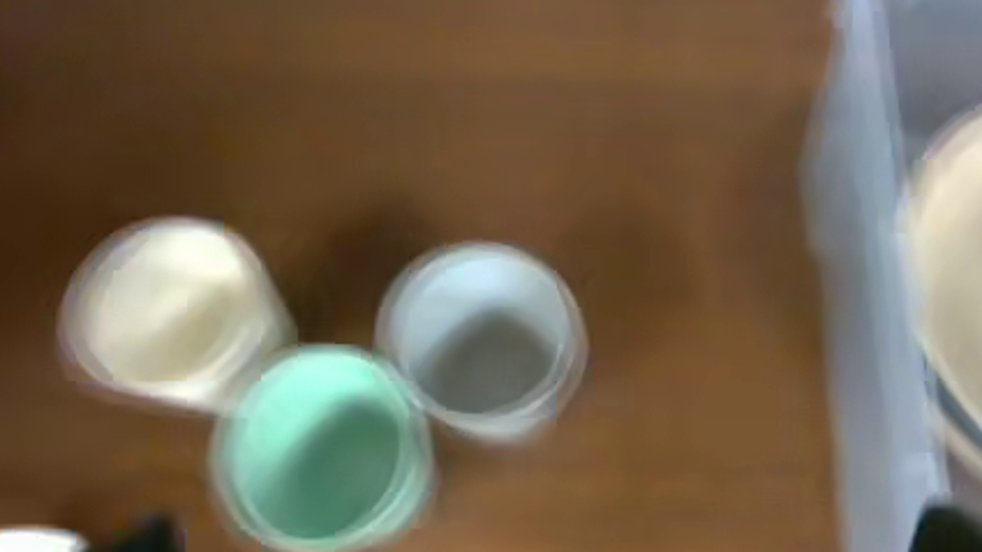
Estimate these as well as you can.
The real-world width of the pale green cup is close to 8.2 centimetres.
